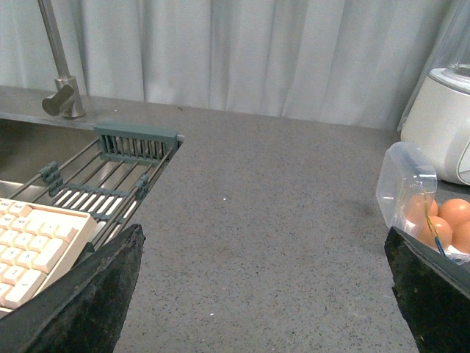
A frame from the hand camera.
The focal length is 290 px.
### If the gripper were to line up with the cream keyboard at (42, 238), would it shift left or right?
Left.

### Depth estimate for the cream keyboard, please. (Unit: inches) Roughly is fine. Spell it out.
Twelve inches.

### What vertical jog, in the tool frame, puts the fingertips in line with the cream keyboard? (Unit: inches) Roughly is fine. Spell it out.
Down: six inches.

